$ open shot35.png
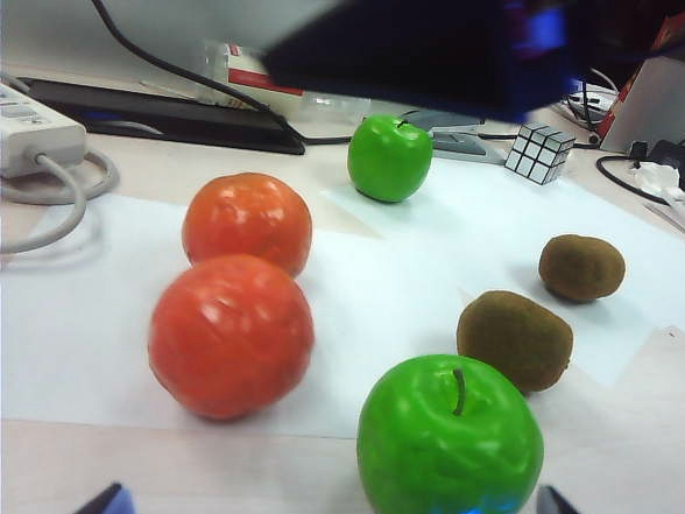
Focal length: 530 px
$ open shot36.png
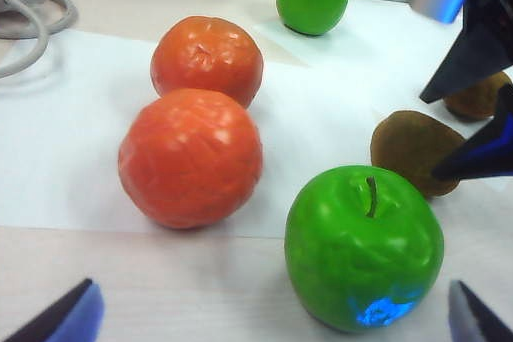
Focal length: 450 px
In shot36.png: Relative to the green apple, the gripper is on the left.
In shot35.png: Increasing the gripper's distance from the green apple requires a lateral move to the left.
